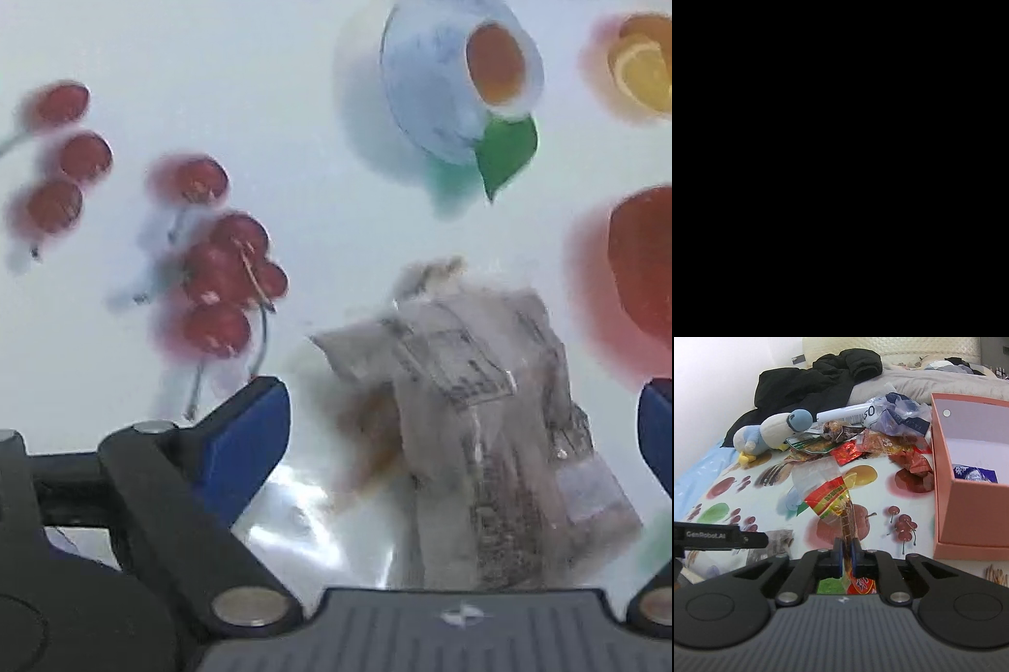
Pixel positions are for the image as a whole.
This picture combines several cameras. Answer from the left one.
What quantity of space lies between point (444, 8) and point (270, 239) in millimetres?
143

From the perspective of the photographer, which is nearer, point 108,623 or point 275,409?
point 108,623

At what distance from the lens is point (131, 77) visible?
242 millimetres

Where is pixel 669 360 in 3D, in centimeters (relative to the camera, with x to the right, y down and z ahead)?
(11.0, 1.1, 22.4)

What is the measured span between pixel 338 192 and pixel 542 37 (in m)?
0.13

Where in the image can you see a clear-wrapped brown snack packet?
[497,449]

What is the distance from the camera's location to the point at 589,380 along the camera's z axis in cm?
21.6

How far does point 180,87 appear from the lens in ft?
0.80

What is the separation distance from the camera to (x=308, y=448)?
7.61 inches

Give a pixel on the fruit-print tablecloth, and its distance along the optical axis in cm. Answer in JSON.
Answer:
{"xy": [236, 70], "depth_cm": 25.2}

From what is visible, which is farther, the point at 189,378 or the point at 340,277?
the point at 340,277

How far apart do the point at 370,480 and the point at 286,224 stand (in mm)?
84

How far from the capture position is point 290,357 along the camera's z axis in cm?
20.5

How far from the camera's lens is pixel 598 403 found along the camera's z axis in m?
0.21

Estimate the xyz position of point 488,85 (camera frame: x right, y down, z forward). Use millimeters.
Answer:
(59, -98, 269)

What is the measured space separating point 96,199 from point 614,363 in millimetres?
172

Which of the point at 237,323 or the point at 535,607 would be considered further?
the point at 237,323

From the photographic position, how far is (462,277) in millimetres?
227

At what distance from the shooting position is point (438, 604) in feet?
0.21
